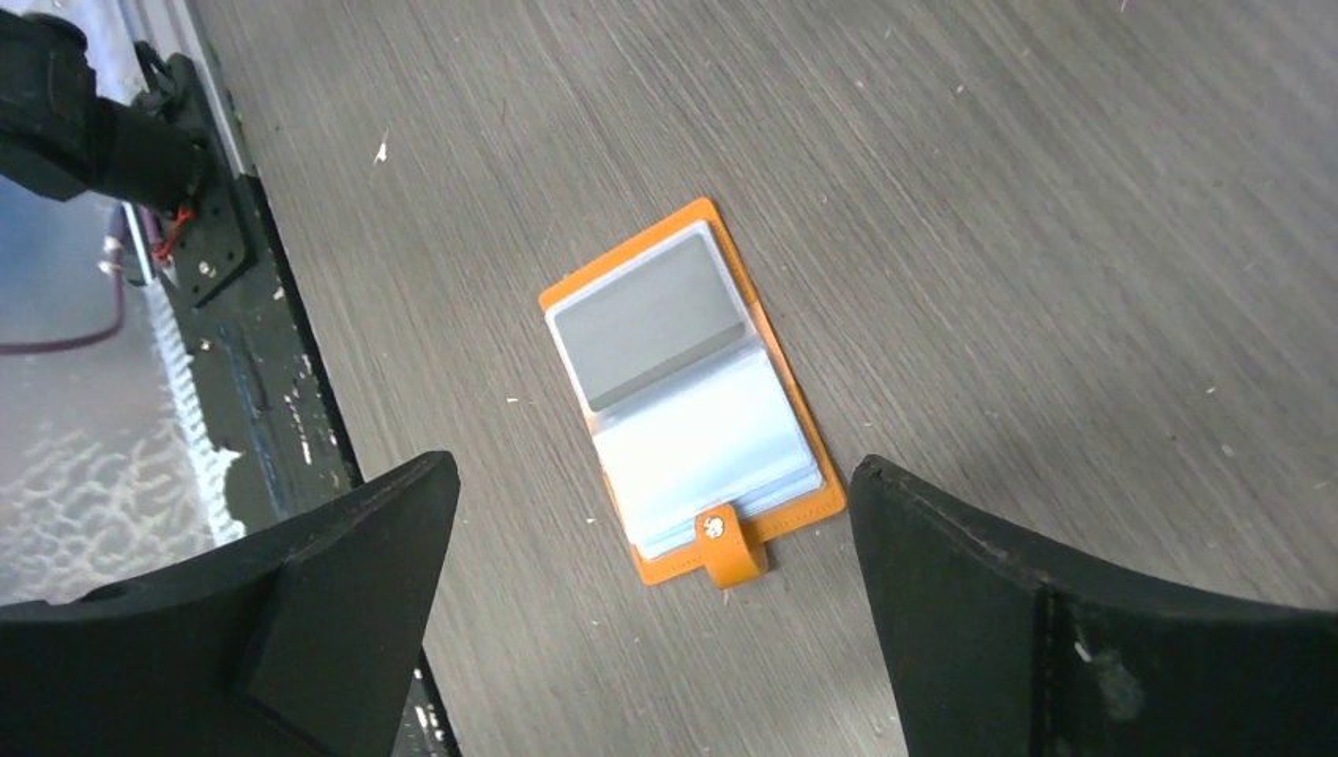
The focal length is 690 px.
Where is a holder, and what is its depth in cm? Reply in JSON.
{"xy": [687, 395], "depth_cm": 30.9}
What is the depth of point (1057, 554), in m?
0.089
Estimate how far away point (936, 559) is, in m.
0.104
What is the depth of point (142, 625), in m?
0.061
